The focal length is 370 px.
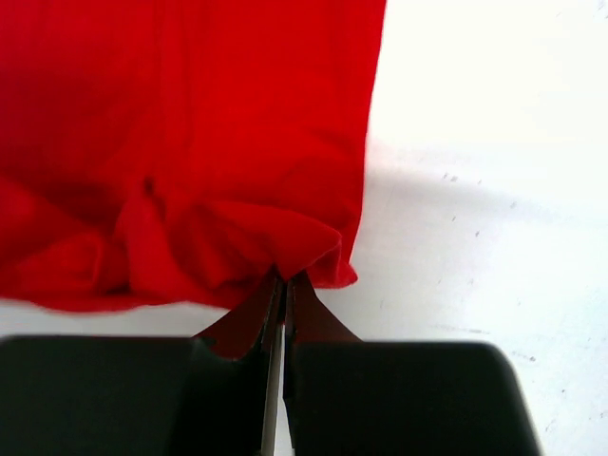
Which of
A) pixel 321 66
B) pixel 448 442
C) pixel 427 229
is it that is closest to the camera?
pixel 448 442

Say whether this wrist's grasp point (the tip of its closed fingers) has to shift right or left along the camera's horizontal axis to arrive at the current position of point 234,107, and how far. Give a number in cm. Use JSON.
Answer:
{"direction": "left", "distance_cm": 3.1}

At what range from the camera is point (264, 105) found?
0.20m

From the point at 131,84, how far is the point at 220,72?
5.0cm

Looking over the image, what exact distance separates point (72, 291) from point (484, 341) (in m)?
0.25

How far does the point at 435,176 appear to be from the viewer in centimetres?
20.3

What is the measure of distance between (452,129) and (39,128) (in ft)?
0.76

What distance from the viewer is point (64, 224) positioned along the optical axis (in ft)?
0.69

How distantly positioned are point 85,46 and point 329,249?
168mm

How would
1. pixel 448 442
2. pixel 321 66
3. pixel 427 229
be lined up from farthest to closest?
pixel 427 229
pixel 321 66
pixel 448 442

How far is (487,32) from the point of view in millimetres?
181

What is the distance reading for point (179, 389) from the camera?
3.1 centimetres

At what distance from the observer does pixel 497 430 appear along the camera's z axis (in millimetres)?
29

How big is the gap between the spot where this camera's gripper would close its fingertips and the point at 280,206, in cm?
7.1

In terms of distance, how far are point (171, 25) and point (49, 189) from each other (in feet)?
0.39

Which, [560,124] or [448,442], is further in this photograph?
[560,124]

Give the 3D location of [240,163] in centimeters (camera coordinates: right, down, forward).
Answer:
(-3.5, -3.9, 20.6)

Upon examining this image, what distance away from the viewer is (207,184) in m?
0.21

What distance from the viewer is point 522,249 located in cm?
21.3

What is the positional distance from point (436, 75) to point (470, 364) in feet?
0.62

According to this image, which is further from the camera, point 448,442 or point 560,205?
point 560,205

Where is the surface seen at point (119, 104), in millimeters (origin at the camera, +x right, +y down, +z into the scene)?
(-102, -71, 204)

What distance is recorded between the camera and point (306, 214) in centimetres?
21.4

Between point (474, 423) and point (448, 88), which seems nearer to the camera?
point (474, 423)

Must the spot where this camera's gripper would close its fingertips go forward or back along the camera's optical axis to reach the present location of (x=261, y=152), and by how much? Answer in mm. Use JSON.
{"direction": "forward", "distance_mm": 54}

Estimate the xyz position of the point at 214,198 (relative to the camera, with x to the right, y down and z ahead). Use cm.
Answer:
(-5.0, -2.0, 20.8)

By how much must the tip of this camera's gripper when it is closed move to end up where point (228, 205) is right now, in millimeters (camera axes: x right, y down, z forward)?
(-34, -32, 50)
